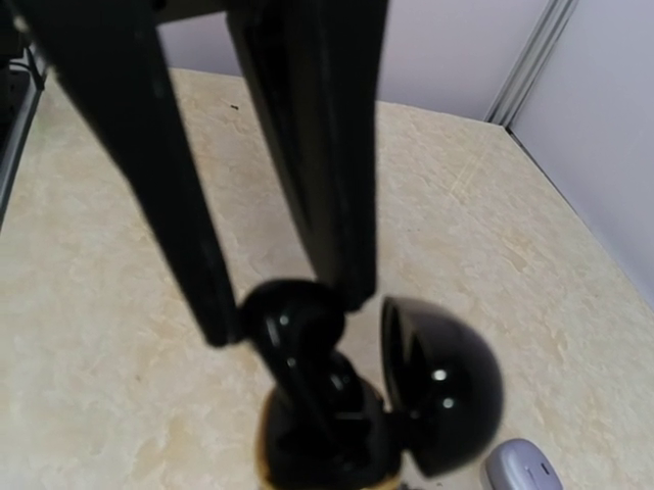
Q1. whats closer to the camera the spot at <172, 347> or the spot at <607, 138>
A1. the spot at <172, 347>

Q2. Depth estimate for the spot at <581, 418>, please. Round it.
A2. approx. 0.42 m

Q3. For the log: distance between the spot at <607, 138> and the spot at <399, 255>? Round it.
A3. approx. 0.44 m

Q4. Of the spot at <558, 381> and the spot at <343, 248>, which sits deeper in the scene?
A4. the spot at <558, 381>

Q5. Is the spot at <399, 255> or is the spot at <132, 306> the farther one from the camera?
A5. the spot at <399, 255>

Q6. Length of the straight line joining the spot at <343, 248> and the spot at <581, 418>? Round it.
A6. approx. 0.43 m

